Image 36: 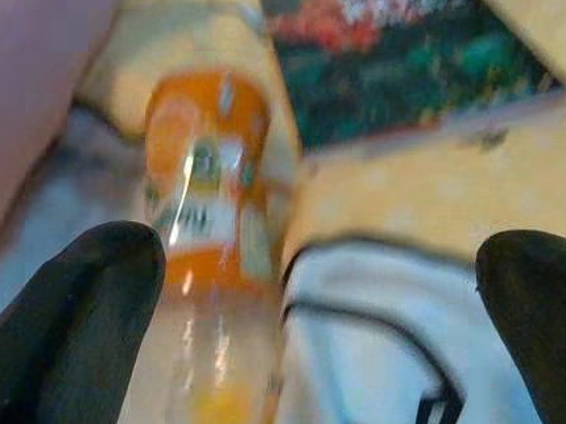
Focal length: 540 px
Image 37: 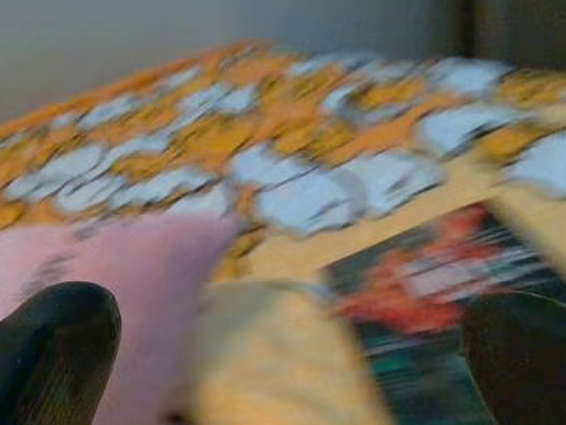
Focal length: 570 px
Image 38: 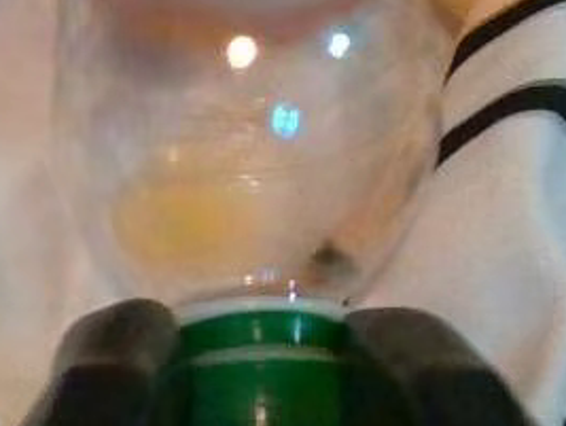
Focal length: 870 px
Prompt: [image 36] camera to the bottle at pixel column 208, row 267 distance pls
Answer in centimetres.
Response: 20.0 centimetres.

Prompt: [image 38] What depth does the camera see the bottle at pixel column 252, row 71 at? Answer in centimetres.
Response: 12.1 centimetres.

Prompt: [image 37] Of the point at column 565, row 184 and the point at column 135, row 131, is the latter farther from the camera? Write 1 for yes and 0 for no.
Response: 1

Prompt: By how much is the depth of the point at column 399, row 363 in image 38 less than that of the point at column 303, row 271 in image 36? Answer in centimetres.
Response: 13.3 centimetres.

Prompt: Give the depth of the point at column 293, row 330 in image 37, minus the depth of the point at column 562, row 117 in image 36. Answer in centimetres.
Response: 11.6 centimetres.

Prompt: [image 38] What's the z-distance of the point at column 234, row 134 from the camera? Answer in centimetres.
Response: 12.0 centimetres.

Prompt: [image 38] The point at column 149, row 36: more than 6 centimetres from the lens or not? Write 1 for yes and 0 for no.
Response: 1

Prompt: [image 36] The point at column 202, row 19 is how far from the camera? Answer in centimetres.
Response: 37.0 centimetres.

